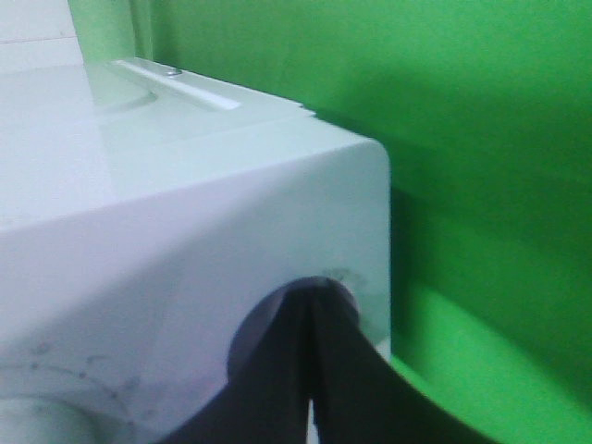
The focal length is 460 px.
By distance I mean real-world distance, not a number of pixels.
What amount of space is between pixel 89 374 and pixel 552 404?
0.094 meters

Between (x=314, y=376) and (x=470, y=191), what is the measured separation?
0.179ft

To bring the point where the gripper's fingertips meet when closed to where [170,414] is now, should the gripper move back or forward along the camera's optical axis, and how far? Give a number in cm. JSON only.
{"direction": "back", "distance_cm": 2.5}

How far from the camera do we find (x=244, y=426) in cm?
6.3

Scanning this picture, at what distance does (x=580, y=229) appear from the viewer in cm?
8.6

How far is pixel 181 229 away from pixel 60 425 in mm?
40

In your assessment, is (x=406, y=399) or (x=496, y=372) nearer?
(x=406, y=399)

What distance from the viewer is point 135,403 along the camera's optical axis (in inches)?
3.59

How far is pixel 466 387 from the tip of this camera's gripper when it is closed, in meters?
0.047

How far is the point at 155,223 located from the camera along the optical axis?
84 mm

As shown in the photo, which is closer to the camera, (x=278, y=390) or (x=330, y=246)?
(x=278, y=390)

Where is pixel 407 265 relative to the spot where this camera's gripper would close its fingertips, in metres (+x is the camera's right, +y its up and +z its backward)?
(0.031, 0.014, -0.010)

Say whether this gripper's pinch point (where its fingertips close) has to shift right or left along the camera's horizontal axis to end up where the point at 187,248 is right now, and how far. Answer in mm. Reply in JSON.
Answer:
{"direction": "left", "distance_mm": 21}

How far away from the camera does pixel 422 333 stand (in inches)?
5.21

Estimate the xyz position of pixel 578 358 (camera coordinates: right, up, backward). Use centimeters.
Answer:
(5.6, -3.0, -9.2)

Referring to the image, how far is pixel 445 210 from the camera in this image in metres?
0.114

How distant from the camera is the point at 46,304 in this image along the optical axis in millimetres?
79

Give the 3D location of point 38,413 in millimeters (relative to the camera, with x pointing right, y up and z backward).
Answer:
(-45, -36, -81)

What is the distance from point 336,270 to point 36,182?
65mm

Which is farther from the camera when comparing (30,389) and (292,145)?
(292,145)

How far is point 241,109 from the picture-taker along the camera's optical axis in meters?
0.148

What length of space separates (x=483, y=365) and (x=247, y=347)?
5.9 cm

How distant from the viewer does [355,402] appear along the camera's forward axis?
70mm

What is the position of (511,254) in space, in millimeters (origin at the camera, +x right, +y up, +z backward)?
(46, -11, -100)
